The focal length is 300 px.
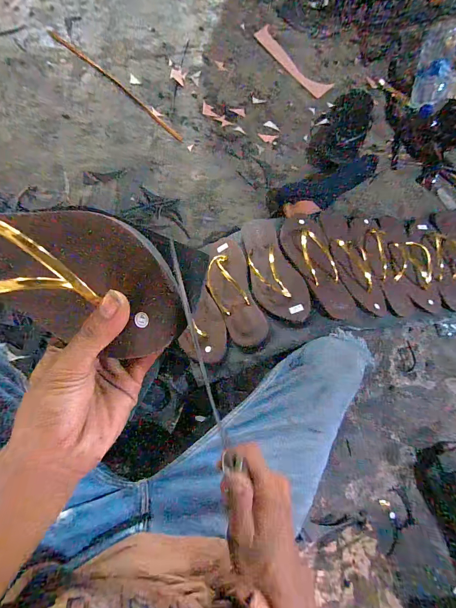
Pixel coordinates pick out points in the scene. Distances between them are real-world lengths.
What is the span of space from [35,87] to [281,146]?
64.6 centimetres

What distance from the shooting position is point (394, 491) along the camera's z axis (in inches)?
25.49

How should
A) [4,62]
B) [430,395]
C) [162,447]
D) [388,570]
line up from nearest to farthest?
1. [162,447]
2. [388,570]
3. [430,395]
4. [4,62]

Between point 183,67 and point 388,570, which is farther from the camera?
point 183,67

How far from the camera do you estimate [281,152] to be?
31.41 inches

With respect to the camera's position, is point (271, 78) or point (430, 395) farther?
point (271, 78)

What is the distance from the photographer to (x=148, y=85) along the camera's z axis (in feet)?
2.599

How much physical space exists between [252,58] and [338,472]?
1.079 metres

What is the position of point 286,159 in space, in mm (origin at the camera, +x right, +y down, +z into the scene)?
(152, -379, 792)

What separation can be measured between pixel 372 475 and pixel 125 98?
3.580 feet

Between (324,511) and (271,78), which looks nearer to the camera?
(324,511)

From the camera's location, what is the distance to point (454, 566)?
61.7 cm

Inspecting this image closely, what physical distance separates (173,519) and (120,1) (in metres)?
1.228

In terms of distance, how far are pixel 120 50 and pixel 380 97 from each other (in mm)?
726

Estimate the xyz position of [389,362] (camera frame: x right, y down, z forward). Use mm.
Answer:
(379, 136, 708)

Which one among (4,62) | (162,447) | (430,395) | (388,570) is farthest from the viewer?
(4,62)

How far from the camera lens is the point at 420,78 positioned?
817 mm

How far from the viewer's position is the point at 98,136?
0.758 metres

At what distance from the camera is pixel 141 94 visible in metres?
0.792

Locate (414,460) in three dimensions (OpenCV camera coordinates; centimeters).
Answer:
(41.7, 34.9, 67.3)

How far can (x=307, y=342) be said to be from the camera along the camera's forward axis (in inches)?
20.78

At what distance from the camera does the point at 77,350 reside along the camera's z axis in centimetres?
20.6

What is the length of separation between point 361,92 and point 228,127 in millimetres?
412
